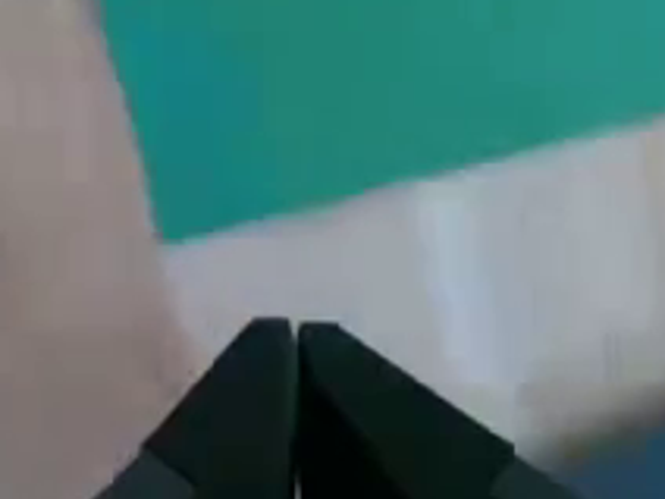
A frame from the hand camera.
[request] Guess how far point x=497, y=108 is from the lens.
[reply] Approximately 6 in.
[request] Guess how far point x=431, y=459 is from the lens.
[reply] Approximately 3 in.
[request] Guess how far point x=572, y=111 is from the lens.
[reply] Approximately 7 in.
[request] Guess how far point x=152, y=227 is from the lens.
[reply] Approximately 6 in.
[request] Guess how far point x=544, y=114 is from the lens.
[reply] Approximately 7 in.
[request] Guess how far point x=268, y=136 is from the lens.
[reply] Approximately 6 in.
